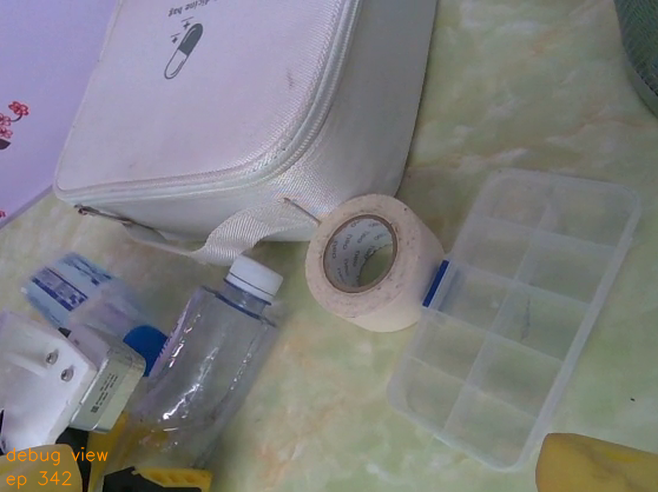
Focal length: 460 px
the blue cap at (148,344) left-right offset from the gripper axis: left by 111 millimeters
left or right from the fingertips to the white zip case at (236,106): left
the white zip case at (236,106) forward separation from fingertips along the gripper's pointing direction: 184 millimeters
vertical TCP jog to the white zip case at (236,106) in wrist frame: up by 56 millimeters
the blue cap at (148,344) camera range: 332 millimeters
